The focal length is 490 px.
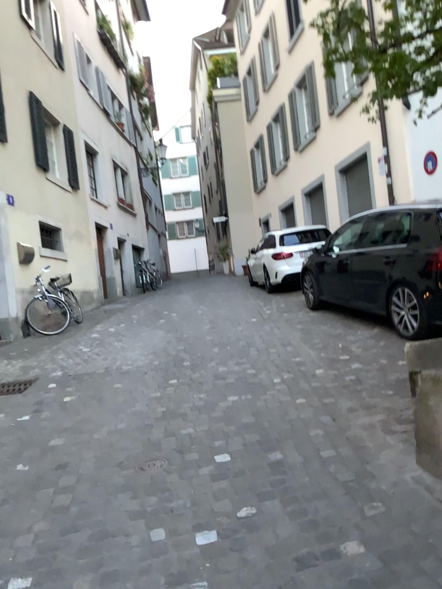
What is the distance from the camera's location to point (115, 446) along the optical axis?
3059 millimetres

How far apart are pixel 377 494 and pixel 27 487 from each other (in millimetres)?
1823

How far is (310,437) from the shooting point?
9.27 feet

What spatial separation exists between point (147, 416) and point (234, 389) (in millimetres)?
755

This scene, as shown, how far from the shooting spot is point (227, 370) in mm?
4426

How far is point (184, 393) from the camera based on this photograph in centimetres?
393

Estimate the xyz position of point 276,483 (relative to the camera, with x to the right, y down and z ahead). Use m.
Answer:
(0.27, 0.95, 2.37)

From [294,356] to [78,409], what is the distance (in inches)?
77.8

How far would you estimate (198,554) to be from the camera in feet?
6.38

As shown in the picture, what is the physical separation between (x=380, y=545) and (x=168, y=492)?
3.40 ft

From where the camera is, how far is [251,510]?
2.18m

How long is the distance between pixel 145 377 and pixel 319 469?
2.39 meters

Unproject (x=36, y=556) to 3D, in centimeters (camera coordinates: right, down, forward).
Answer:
(-77, 114, 207)

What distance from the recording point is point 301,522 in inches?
80.9

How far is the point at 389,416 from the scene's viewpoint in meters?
2.95

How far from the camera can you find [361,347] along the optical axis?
14.7ft

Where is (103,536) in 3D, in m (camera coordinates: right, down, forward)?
(-0.51, 1.09, 2.15)
